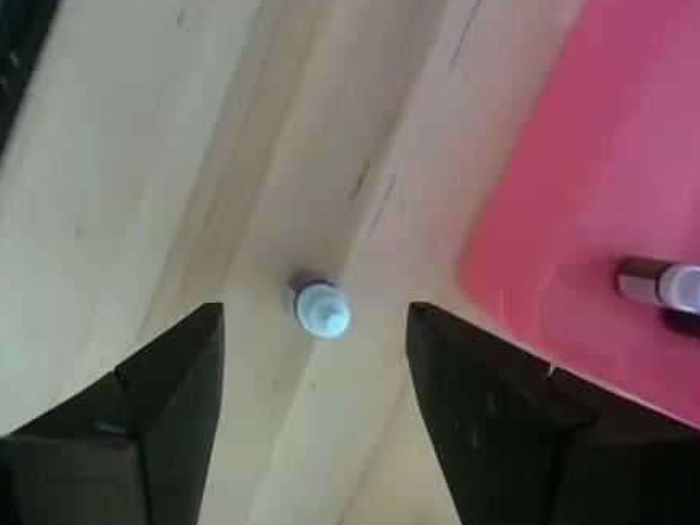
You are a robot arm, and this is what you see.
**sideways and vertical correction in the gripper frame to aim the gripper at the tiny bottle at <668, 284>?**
right by 14.2 cm / down by 3.0 cm

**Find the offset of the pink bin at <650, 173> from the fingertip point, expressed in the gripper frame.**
right by 15.3 cm / up by 0.6 cm / forward by 13.0 cm

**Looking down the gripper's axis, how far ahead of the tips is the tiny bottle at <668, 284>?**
9.0 cm

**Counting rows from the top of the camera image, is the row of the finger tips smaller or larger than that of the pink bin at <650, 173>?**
larger

